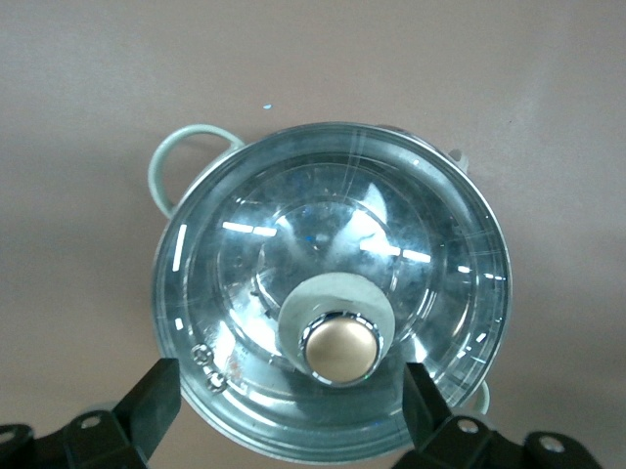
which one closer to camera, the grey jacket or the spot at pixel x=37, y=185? This image doesn't seem to have a grey jacket in it.
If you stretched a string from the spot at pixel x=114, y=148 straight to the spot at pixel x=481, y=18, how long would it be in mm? I'd say 365mm.
